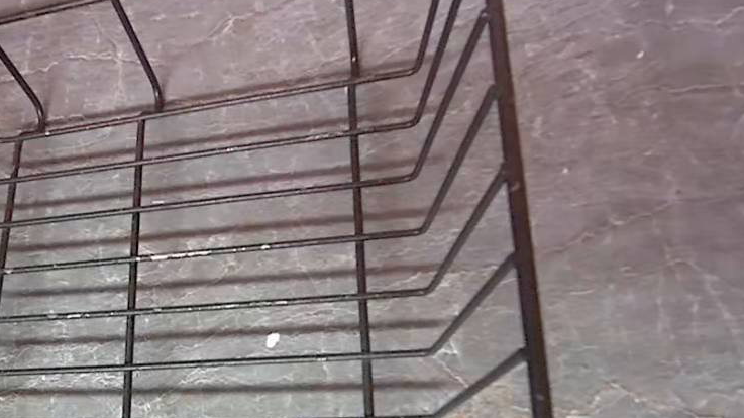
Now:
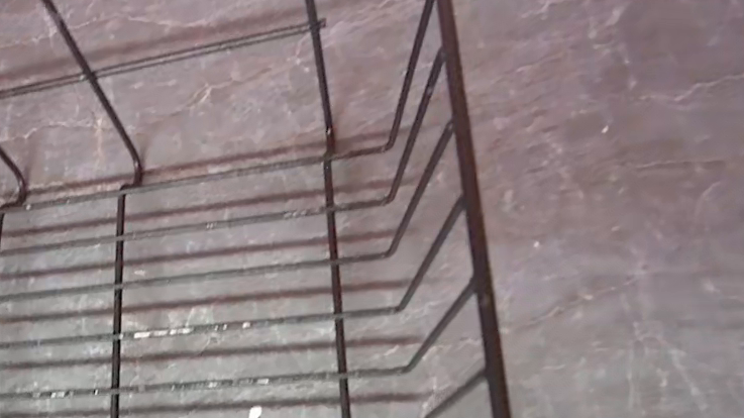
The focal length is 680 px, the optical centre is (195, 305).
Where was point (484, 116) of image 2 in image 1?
[515, 42]
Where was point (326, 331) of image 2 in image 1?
[347, 258]
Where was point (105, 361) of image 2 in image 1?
[121, 289]
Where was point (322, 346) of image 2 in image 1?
[342, 274]
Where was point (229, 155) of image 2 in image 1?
[251, 85]
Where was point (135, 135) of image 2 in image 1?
[157, 65]
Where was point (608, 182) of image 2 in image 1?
[642, 107]
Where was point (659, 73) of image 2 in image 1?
out of view
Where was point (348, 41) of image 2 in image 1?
out of view
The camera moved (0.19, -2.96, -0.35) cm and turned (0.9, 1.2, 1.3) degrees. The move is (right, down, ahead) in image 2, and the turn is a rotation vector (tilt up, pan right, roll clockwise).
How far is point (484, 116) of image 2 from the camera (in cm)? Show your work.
Match in image 1: (515, 42)
Lens distortion: small, but non-square pixels can throw off triangulation
Depth by eye ≈ 34.2 cm
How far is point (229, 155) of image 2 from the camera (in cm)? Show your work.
Match in image 1: (251, 85)
Lens distortion: small, but non-square pixels can throw off triangulation
Depth by eye ≈ 38.0 cm
